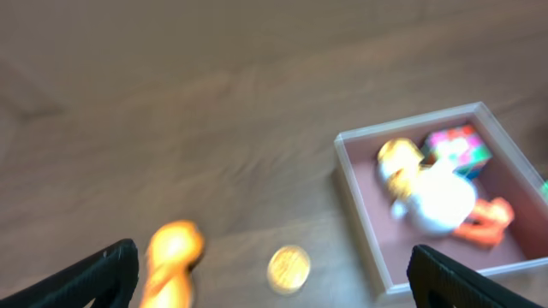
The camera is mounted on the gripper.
Query: Would moving the gripper leftward in the image take it from the yellow disc toward the multicoloured puzzle cube near 455,144?
A) no
B) yes
Result: A
Query: If your gaze crosses the photo side to side and lands on the yellow disc earlier than the multicoloured puzzle cube near 455,144, which edge is it heading toward, right or left?
A) right
B) left
Result: A
Query: Sorting by position in the frame with the highest in the image listed first, which of the yellow disc or the multicoloured puzzle cube near 455,144 comes first?
A) the multicoloured puzzle cube
B) the yellow disc
Result: A
